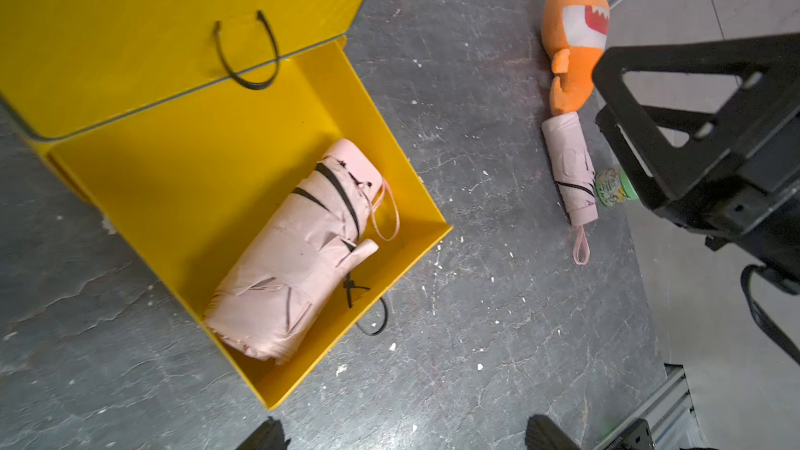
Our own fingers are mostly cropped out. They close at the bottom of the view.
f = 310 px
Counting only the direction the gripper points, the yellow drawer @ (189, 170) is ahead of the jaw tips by sixteen centimetres.
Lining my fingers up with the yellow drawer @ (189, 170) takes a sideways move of fifteen centimetres left.
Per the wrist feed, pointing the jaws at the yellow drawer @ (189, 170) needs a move up.
